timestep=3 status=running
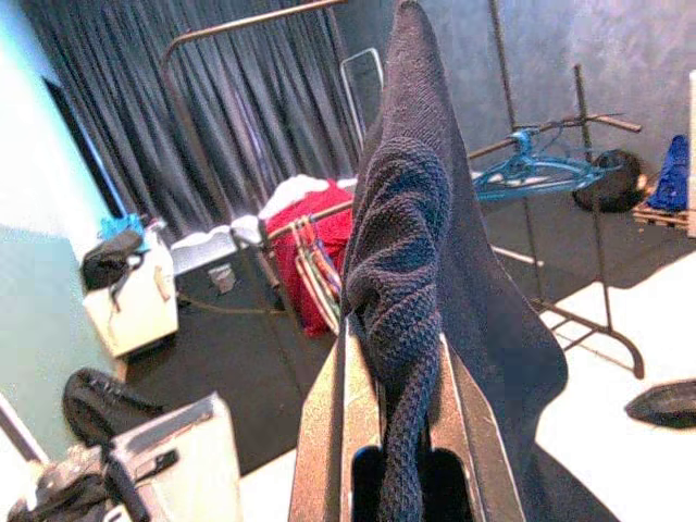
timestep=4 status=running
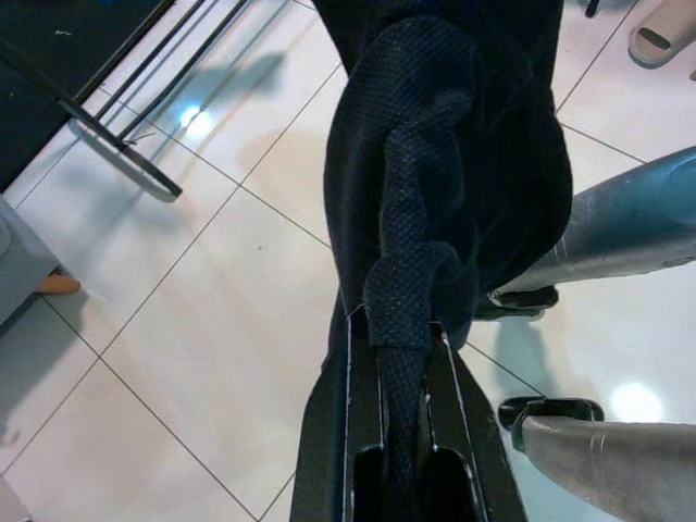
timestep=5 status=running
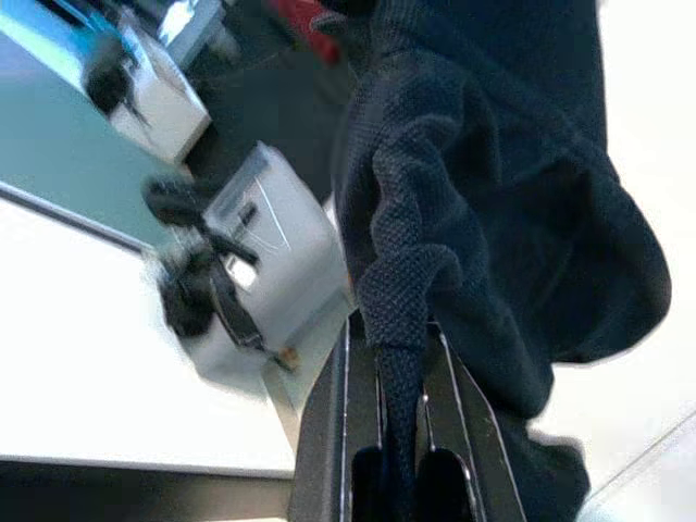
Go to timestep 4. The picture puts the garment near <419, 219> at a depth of 88 mm.
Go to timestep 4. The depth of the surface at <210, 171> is 1056 mm.
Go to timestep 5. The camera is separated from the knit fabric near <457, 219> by 100 mm.
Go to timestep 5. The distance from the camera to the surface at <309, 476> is 64 mm.
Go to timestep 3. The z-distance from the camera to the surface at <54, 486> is 879 mm.
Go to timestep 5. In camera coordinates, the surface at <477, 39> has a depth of 113 mm.
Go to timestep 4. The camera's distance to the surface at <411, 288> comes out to 81 mm.
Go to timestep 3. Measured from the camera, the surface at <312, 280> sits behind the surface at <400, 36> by 876 mm.
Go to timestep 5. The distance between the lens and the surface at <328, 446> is 65 mm.
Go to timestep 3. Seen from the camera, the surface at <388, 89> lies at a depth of 133 mm.
